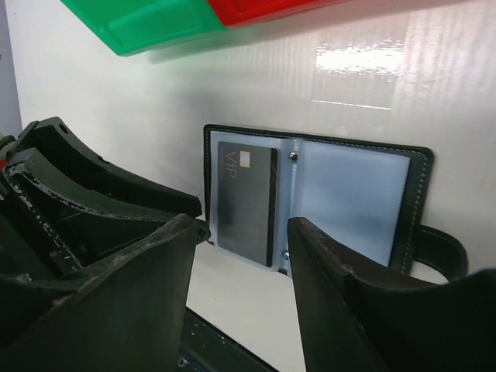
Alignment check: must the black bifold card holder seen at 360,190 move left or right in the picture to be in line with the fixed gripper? Left
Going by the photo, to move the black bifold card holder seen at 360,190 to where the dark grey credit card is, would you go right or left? Left
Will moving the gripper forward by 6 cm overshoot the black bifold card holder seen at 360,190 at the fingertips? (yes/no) Yes
